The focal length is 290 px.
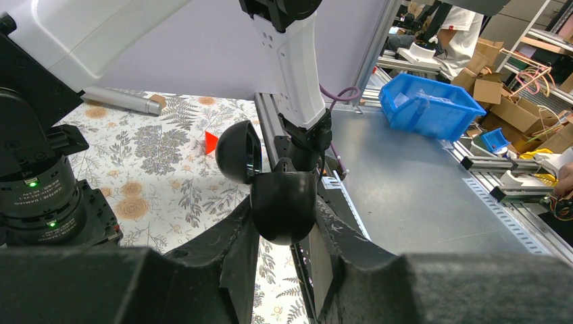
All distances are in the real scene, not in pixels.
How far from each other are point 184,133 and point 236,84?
0.243m

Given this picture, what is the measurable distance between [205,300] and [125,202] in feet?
1.496

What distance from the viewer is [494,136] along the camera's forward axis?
2567mm

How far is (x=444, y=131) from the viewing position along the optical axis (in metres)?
0.818

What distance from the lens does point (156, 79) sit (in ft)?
2.344

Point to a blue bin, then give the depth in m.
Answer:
(426, 104), 0.751 m

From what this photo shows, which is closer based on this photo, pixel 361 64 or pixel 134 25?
pixel 134 25

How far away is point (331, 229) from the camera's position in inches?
3.76

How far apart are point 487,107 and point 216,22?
3.249 metres

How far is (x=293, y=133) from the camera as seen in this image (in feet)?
1.620

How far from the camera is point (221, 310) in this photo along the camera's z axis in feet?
0.218

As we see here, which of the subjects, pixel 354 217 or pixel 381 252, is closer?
pixel 381 252

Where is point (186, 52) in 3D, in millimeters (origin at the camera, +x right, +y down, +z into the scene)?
(-244, -270, 692)

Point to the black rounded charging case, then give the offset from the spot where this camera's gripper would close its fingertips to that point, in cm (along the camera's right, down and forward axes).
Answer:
(284, 206), offset (0.1, -0.5, -5.4)

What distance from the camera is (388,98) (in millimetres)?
840

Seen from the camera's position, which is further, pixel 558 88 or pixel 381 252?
pixel 558 88

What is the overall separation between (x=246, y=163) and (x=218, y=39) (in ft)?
2.226

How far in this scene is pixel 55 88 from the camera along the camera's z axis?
188mm

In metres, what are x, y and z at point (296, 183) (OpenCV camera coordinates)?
(0.003, 0.006, 0.096)
